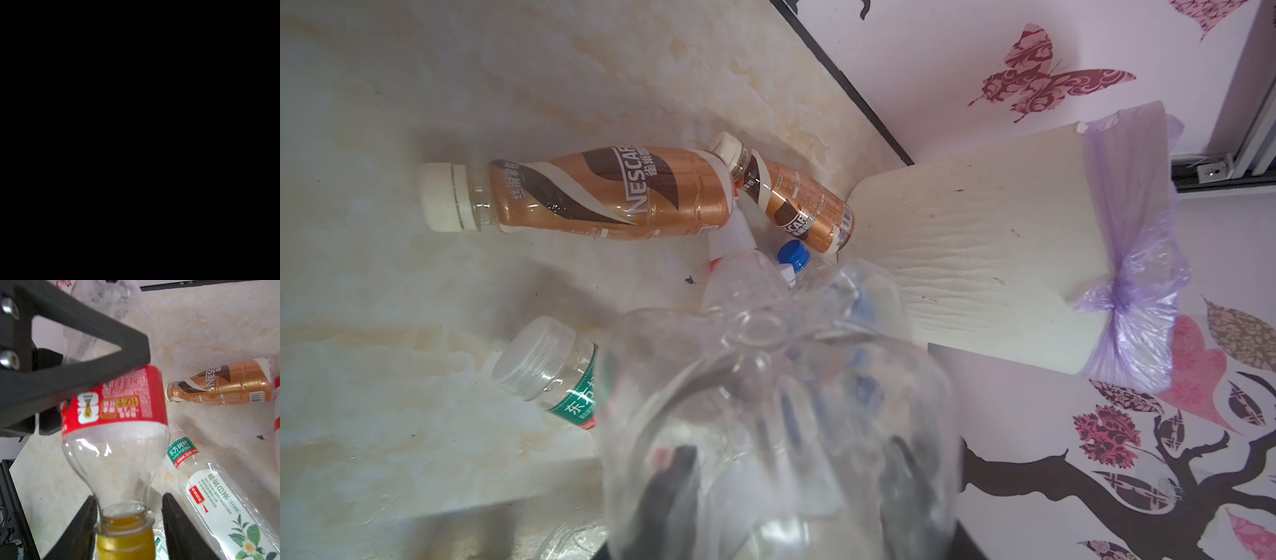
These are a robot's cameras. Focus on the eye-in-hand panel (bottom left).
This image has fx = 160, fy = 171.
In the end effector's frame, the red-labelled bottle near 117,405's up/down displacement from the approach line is 57 millimeters up.
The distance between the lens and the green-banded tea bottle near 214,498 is 182 millimeters.
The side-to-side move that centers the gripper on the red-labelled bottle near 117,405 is 4 millimeters to the left.
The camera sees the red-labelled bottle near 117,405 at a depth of 75 millimeters.
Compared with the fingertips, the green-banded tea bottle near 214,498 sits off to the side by 101 millimeters to the right.
